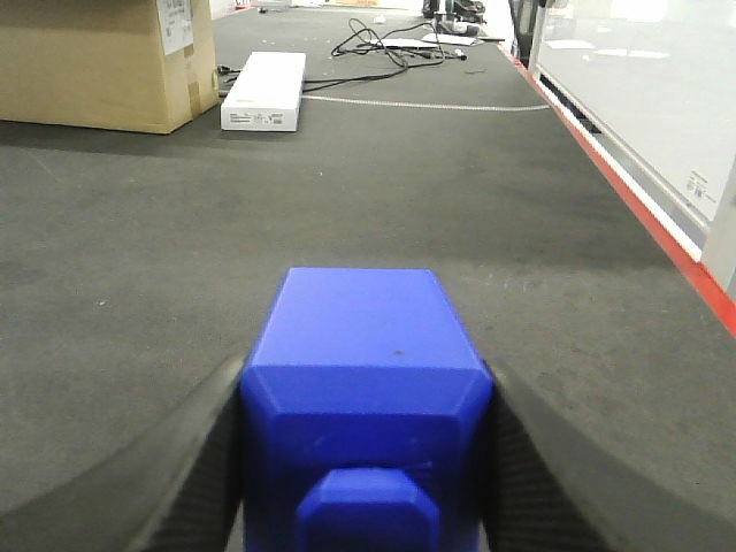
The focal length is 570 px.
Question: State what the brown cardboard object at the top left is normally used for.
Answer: It is normally used for storing or shipping things.

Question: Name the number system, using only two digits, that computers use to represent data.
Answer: Binary

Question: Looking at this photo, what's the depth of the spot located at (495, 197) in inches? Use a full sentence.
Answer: Measured from the camera, the spot located at (495, 197) is 32.9 inches away.

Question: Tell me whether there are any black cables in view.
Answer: Yes, near the top.

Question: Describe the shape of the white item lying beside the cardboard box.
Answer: A long, flat rectangular box

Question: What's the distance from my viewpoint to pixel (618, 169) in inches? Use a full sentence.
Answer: Looking through the camera, pixel (618, 169) is about 37.9 inches away.

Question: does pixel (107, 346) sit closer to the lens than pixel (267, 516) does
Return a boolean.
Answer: False

